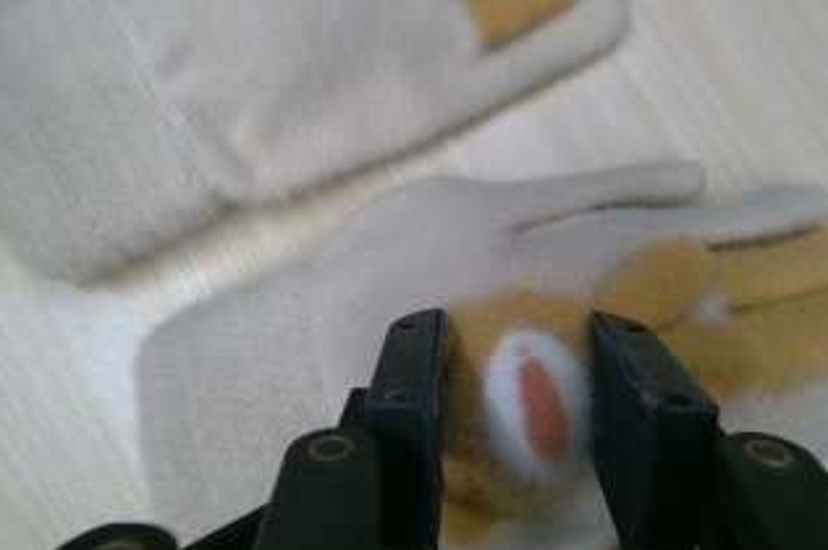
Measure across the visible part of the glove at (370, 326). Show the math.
Real size ≈ 15.9 cm
Endpoints: (143, 441), (690, 165)
Apparent size = sqrt((690 - 143)^2 + (441 - 165)^2) = 613 px
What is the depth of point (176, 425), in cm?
14.8
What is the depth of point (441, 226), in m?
0.108
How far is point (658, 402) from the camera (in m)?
0.068
